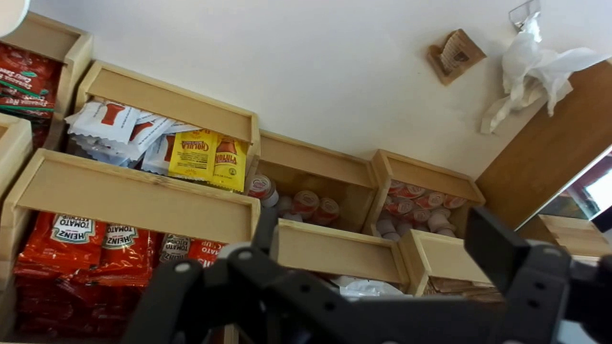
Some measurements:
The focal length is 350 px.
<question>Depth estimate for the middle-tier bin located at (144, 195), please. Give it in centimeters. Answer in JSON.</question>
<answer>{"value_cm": 26.0}</answer>
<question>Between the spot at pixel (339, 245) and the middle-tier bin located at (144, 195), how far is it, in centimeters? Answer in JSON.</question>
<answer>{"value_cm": 17.7}</answer>
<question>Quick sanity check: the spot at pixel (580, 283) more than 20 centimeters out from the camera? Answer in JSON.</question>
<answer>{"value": false}</answer>
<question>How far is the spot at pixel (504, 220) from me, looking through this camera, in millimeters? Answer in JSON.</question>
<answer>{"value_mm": 448}</answer>
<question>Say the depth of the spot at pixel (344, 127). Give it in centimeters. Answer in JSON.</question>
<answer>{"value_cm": 41.6}</answer>
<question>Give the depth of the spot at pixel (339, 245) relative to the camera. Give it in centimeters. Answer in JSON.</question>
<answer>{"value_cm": 33.5}</answer>
